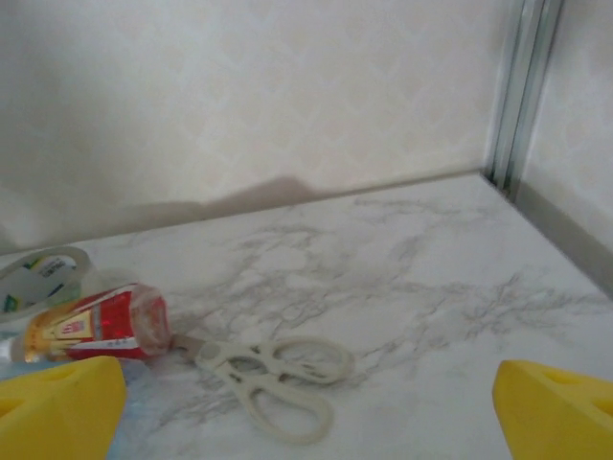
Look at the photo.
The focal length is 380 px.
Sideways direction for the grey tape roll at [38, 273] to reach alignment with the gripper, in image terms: right.
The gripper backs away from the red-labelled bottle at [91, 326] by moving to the right.
